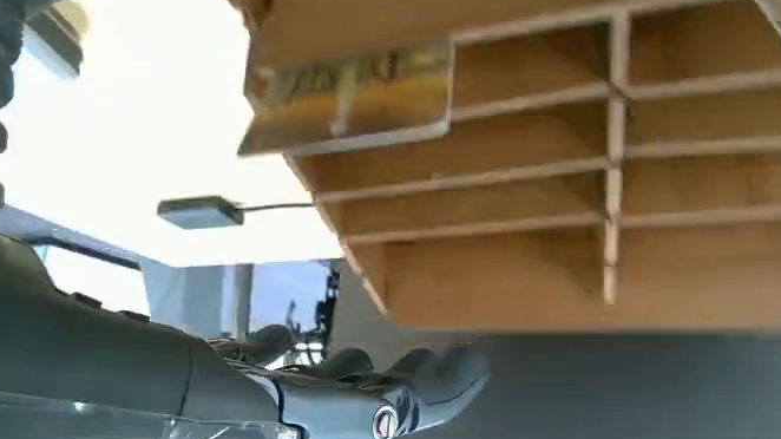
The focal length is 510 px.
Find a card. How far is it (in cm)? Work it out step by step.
Position in the image: (350, 100)
Edge pixels: (254, 116), (449, 81)
Size in pixels = √((449 − 254)² + (116 − 81)²) = 198 px
Physical size ≈ 5.2 cm
Depth = focal length × physical size / size in pixels = 510 × 5.2 / 198 = 13.4 cm
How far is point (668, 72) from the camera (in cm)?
13.6
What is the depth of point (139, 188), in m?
0.47
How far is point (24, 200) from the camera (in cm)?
49.8
